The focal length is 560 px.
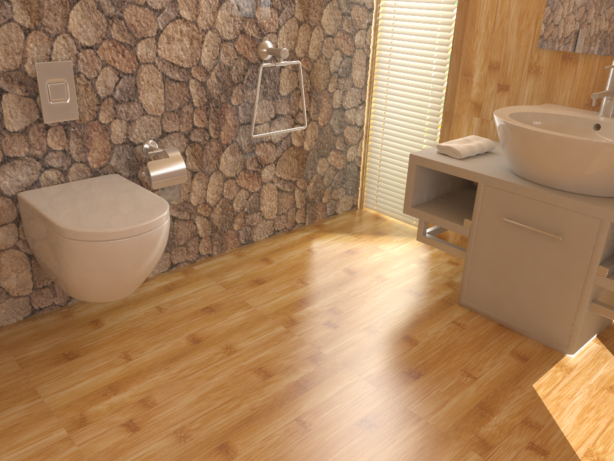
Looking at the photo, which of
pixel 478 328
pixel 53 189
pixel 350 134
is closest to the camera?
pixel 53 189

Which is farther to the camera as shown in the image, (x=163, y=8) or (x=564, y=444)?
(x=163, y=8)

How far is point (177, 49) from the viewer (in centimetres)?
217

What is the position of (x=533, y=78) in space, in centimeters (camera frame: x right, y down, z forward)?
(95, -64, 239)

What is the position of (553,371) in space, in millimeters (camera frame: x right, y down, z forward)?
(855, 488, 1960)

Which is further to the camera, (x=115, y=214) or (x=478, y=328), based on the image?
(x=478, y=328)

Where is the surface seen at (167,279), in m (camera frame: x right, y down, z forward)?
(-0.61, 0.21, 2.45)

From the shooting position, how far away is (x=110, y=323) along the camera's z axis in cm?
212

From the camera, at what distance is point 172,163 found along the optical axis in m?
2.16

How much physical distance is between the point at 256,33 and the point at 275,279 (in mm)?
1056

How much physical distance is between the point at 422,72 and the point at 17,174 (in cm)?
188

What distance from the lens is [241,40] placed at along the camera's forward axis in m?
2.35

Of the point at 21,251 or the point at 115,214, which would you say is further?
the point at 21,251

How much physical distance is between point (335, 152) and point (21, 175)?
5.15 ft

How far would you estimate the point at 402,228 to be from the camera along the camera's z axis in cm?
306

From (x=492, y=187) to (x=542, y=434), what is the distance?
87cm

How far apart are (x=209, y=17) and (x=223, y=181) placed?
69 centimetres

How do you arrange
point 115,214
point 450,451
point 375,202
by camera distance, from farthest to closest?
point 375,202, point 115,214, point 450,451

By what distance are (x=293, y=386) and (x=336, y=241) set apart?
1.15m

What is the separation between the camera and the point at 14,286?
202 cm

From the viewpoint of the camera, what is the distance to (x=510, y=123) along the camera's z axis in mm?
1979

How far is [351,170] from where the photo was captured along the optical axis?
312 cm

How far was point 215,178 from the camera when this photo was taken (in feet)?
8.17
